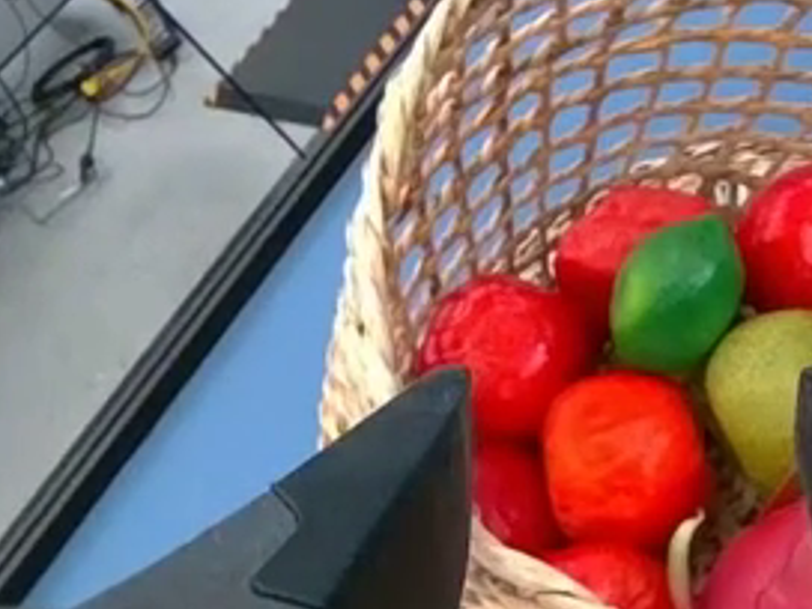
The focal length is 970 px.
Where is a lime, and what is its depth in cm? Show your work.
Pixel: (679, 291)
Edge pixels: (676, 225), (676, 377)
Span in the image = 377 - 225 = 152 px
Real span ≈ 6.2 cm
Distance from the camera = focal length * real span / span in the image = 970 * 6.2 / 152 = 39.6 cm
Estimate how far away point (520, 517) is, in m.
0.389
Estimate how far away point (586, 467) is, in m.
0.373
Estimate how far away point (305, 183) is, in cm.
65.9
